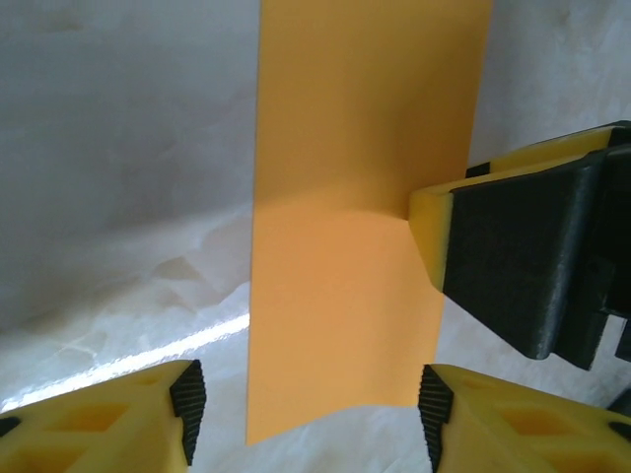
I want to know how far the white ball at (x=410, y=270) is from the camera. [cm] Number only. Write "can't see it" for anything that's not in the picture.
can't see it
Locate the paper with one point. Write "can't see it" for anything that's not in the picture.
(x=345, y=246)
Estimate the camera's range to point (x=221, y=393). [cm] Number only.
14.1
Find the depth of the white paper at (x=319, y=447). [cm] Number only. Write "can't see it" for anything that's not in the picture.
can't see it
